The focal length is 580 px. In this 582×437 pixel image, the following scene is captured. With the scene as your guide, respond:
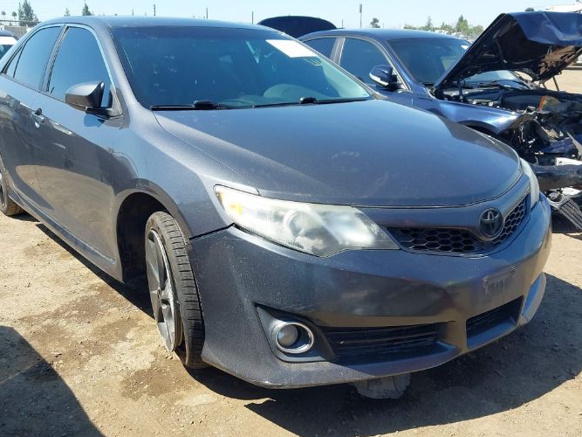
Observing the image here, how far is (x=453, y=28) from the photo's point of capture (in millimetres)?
55614

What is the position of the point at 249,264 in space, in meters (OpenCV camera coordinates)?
(-0.15, 0.17, 2.15)

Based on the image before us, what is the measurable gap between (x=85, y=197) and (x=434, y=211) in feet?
6.40

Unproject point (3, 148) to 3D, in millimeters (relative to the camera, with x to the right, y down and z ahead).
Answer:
(-2251, -549, 4445)

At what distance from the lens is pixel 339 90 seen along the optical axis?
3.63 meters

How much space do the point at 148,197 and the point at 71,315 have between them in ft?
3.47

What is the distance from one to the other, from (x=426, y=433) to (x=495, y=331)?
0.51 metres

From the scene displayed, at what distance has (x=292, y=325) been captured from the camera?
2160mm

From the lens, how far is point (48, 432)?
2338 millimetres

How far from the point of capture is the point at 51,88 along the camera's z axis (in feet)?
12.1

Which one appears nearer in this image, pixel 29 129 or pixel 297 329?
pixel 297 329

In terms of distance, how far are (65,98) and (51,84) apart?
0.76 meters

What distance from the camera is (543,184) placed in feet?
13.8

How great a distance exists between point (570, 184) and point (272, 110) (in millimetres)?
2465

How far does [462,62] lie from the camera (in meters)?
5.07

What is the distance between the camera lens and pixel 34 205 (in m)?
4.08

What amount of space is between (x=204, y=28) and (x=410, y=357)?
2.43 meters

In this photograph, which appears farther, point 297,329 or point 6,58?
point 6,58

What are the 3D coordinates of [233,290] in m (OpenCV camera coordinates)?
(-0.22, 0.28, 2.21)

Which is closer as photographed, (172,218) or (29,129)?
(172,218)

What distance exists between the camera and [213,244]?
225 cm

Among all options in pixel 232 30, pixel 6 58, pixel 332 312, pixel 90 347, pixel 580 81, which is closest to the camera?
pixel 332 312

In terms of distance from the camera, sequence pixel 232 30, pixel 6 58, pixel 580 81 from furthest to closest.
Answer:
pixel 580 81 > pixel 6 58 > pixel 232 30
